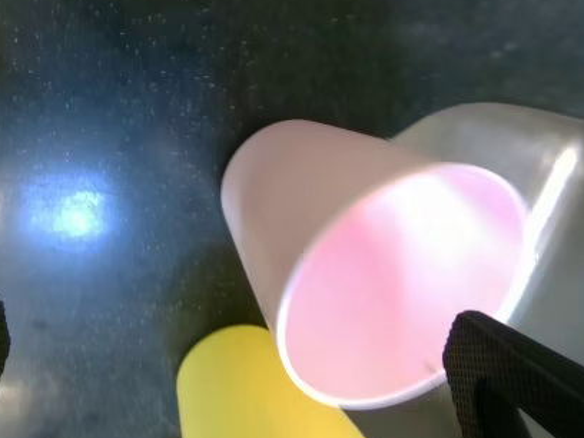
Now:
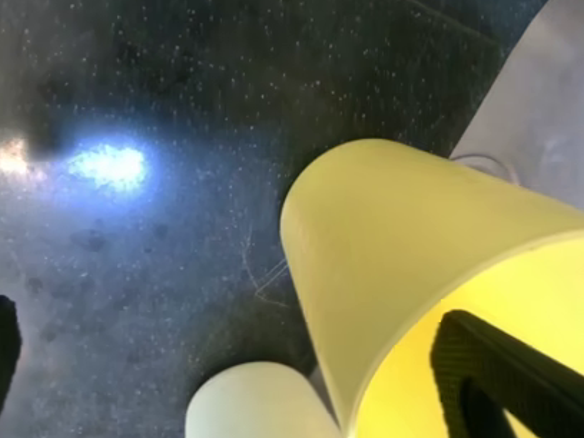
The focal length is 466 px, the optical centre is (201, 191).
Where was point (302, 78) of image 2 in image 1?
[160, 302]
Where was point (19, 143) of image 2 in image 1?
out of view
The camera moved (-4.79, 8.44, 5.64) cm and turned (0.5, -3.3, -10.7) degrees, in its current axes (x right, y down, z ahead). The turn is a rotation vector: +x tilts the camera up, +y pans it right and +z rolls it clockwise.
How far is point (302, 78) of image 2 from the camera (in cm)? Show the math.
In image 1: (160, 302)
Lens distortion: small
With the camera's turn undone = (160, 302) rotated by (-0.5, 3.3, 10.7) degrees = (167, 299)
Disparity in y = 299 - 78 = 221 px
Pixels from centre = 299 - 191 = 108 px
Depth = (focal length × move down - pixels from centre × move ahead) / disparity = (466 × 8.44 - 108 × 5.64) / 221 = (3933.04 - 609.12) / 221 = 3323.92 / 221 = 15.0 cm
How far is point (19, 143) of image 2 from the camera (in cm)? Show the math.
In image 1: out of view, so can't triangulate
Depth ≈ 14.0 cm
